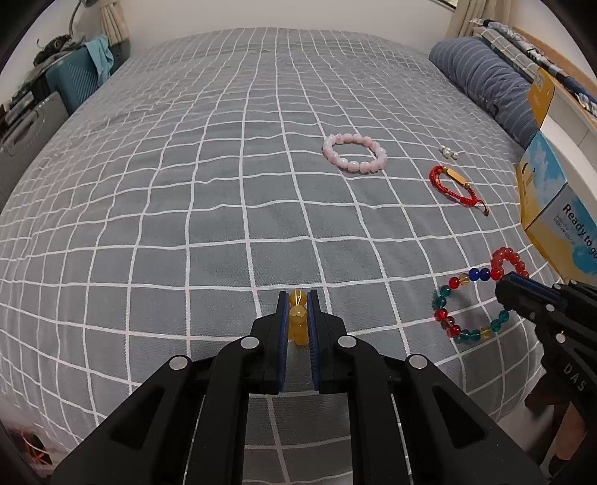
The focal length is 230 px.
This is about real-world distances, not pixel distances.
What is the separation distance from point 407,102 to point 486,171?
0.235m

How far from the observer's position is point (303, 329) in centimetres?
10.9

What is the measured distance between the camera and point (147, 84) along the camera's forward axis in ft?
1.419

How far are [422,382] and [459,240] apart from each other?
193 millimetres

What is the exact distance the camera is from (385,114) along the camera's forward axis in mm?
322

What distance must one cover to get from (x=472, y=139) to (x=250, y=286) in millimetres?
496

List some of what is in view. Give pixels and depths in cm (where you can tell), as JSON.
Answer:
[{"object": "yellow bracelet", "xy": [297, 317]}, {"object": "bedspread", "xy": [209, 209], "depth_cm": 18.5}]

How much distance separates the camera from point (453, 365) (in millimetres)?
127

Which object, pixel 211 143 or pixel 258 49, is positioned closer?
pixel 211 143

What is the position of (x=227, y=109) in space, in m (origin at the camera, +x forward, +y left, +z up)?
(0.293, 0.105, 0.205)

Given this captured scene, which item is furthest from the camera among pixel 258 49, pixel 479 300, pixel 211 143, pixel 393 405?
pixel 258 49

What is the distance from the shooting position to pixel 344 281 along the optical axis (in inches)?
6.35

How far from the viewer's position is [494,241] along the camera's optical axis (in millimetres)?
193

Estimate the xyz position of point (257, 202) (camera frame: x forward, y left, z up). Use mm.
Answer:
(191, 34, 36)

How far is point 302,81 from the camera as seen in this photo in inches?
15.35

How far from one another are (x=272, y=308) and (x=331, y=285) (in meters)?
0.044

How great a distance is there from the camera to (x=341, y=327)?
0.084 meters

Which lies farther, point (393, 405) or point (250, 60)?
point (250, 60)
